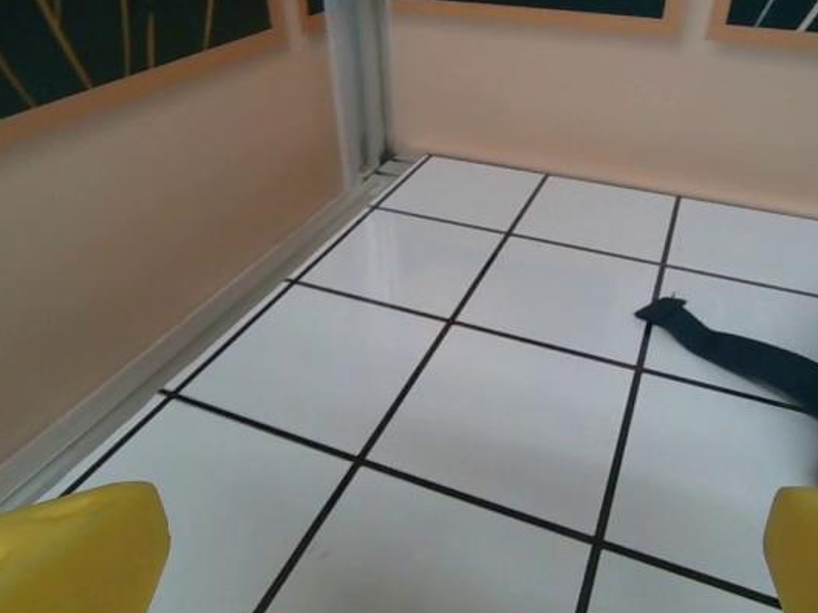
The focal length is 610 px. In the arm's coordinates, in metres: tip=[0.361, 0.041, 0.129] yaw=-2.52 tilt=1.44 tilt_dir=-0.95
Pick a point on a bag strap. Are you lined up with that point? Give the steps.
Bag strap: at (739, 350)
Going straight down, the gripper lands: below the picture
Offset right in the picture ≈ 0.139 m
Offset up in the picture ≈ 0.176 m
Picture right, in the arm's axes = (cos(yaw), sin(yaw)) = (cos(-2.52), sin(-2.52)) = (-0.813, -0.582)
Picture up, in the arm's axes = (-sin(yaw), cos(yaw)) = (0.582, -0.813)
Move = offset right × picture right + offset up × picture up = 0.139 × (-0.813, -0.582) + 0.176 × (0.582, -0.813) = (-0.011, -0.224) m
Goal = tip + move = (0.361, 0.041) + (-0.011, -0.224) = (0.350, -0.183) m
Distance to move = √((-0.011)² + (-0.224)²) = 0.224 m
Lined up (within 0.02 m)? 0.224 ≥ 0.02, so no
